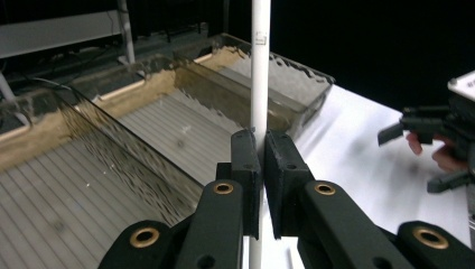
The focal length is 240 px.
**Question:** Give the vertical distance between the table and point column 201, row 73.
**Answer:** around 0.069 m

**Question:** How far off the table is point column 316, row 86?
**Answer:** around 0.049 m

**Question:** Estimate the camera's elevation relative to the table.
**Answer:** around 0.266 m

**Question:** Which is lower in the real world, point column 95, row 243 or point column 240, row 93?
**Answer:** point column 95, row 243

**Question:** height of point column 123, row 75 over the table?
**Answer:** around 0.060 m

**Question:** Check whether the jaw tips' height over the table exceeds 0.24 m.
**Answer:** no

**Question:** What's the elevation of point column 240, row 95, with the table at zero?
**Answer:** around 0.071 m

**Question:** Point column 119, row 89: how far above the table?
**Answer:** around 0.038 m

